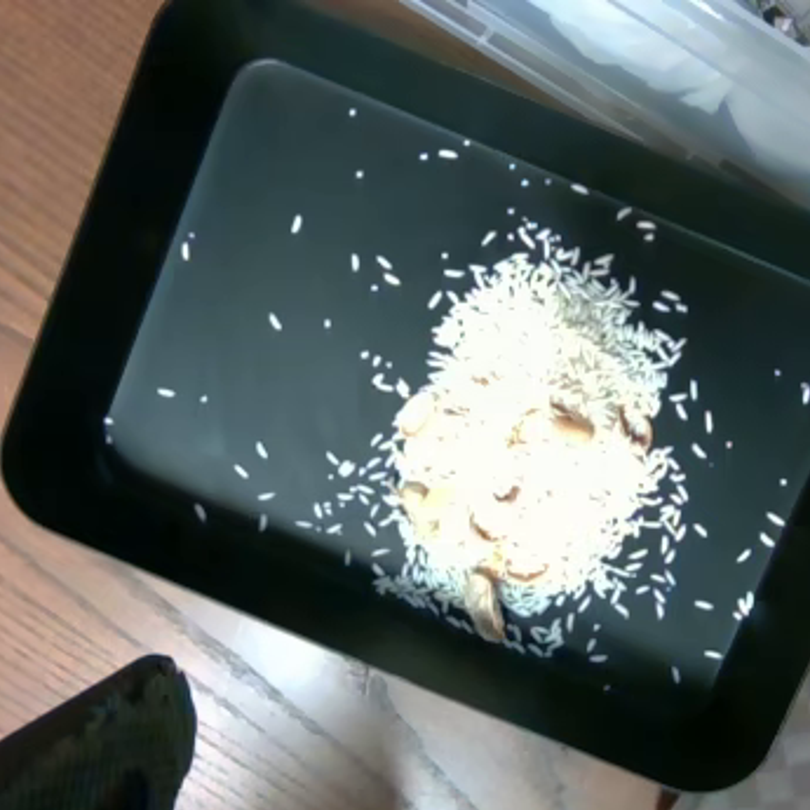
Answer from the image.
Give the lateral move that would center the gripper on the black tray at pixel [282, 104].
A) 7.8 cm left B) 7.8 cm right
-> A) 7.8 cm left
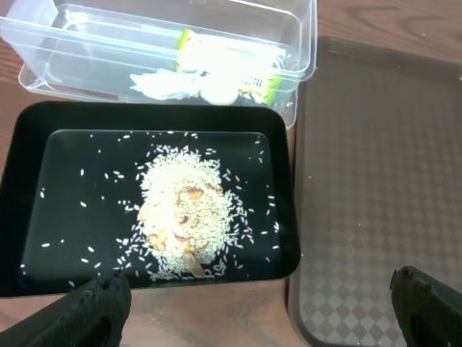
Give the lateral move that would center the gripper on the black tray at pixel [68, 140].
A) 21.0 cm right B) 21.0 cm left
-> B) 21.0 cm left
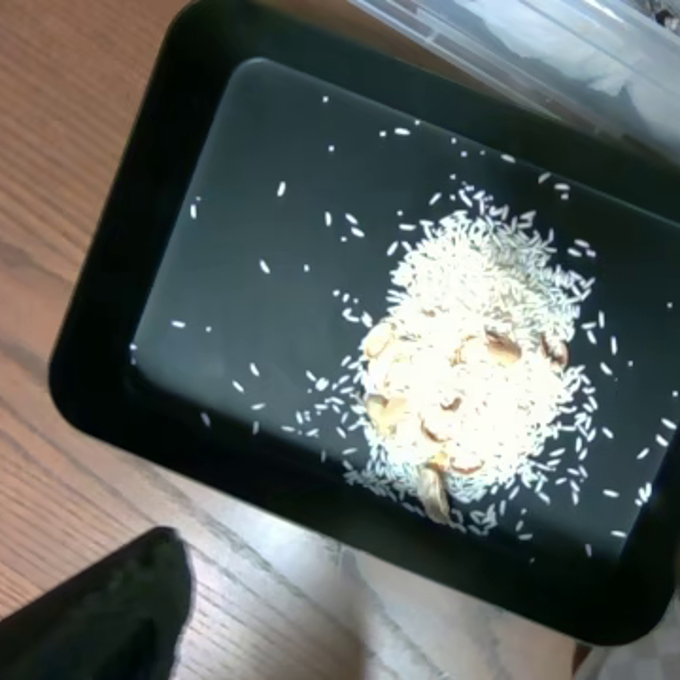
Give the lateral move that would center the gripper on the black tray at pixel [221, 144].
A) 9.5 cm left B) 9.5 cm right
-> A) 9.5 cm left
